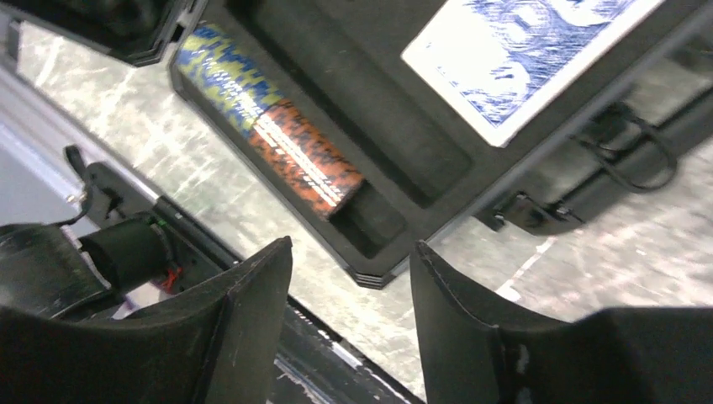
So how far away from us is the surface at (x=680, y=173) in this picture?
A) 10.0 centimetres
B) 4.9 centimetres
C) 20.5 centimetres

C)

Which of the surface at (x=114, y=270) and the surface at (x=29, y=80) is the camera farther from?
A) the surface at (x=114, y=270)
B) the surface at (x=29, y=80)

B)

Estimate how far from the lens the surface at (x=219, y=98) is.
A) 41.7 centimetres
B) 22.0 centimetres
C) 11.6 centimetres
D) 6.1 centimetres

B)

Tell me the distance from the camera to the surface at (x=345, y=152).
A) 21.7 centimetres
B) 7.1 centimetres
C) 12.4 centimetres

A)

